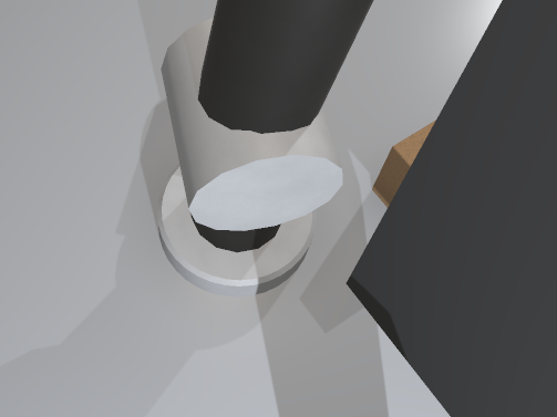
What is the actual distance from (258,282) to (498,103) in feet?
1.104

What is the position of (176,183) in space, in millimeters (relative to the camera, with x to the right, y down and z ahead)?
(-90, -22, 643)

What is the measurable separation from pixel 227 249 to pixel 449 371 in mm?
214

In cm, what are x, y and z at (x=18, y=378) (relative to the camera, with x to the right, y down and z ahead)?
(-21.2, 13.9, 58.8)

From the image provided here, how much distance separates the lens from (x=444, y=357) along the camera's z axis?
1.586 ft

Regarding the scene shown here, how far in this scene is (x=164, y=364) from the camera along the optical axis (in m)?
0.607

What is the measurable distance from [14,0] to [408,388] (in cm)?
55.1

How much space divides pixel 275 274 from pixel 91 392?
17.8cm

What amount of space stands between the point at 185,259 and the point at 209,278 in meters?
0.026

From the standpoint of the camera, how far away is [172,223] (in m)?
0.625

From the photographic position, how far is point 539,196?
32.3cm

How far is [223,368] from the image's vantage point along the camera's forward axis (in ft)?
2.004

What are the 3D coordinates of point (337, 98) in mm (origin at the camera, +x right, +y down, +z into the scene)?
(59, -111, 743)

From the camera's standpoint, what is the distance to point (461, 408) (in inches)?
19.77

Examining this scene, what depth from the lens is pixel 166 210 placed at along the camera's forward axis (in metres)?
0.630

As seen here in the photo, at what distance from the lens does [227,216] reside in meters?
0.507

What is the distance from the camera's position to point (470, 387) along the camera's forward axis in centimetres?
47.5
